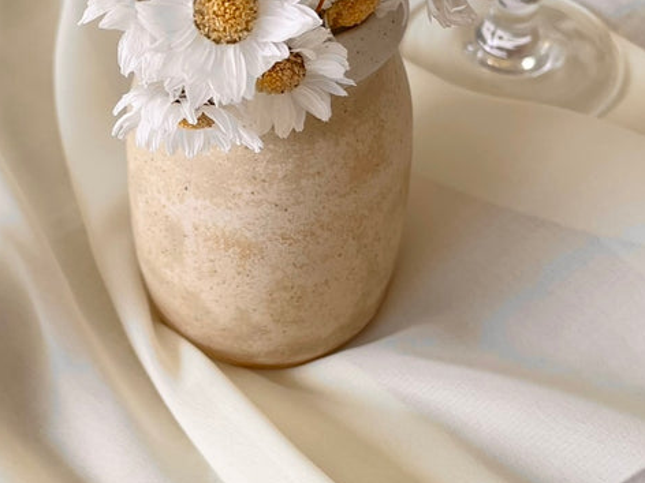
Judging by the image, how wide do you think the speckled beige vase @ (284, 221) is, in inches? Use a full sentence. A gripper closing on the speckled beige vase @ (284, 221) needs an opening of about 3.3 in.
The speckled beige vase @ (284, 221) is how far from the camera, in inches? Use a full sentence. From where the picture was taken, the speckled beige vase @ (284, 221) is about 22.1 in away.
